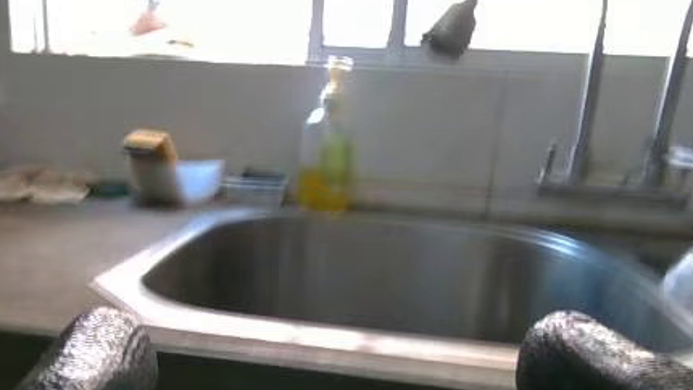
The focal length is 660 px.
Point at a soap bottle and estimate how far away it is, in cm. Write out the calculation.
Pixel: (327, 147)
Edges: (322, 209), (335, 57)
Size in the image = √((335 - 322)² + (209 - 57)²) = 153 px
Actual size ≈ 19.2 cm
Depth = focal length × actual size / size in the image = 660 × 19.2 / 153 = 82.8 cm
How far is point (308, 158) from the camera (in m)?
0.855
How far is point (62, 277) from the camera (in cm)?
52.2
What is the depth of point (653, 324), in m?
0.568
